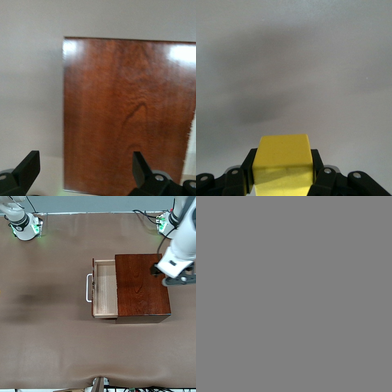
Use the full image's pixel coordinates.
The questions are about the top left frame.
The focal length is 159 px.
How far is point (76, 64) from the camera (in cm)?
30.2
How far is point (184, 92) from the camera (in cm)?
29.0
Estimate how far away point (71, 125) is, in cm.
33.3
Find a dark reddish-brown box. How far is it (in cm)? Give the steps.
Pixel: (131, 110)
Endpoints: (64, 114), (191, 121)
Apparent span = sqrt((191 - 64)**2 + (121 - 114)**2) = 127 px
Real span ~ 25.1 cm
Depth = focal length * real span / apparent span = 159 * 25.1 / 127 = 31.4 cm
